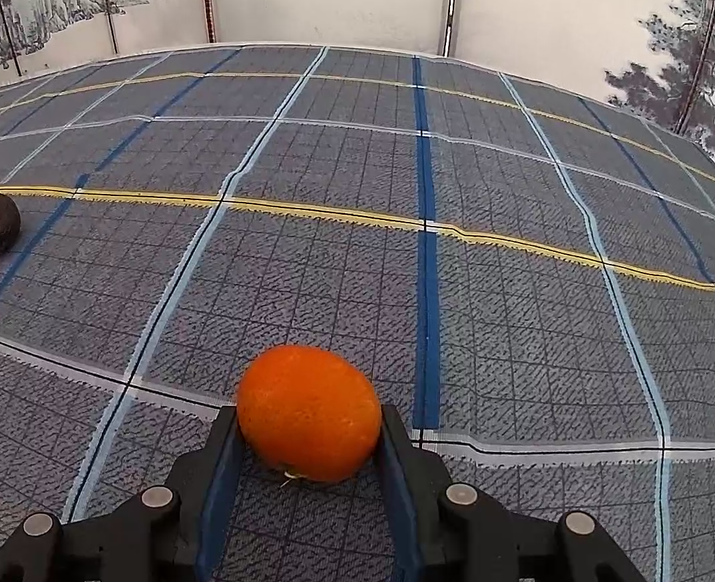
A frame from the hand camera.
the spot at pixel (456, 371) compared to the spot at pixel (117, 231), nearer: The spot at pixel (456, 371).
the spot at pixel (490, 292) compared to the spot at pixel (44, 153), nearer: The spot at pixel (490, 292).
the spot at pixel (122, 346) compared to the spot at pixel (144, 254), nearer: The spot at pixel (122, 346).
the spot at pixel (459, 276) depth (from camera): 0.176 m.
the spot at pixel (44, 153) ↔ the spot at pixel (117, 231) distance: 0.167 m.
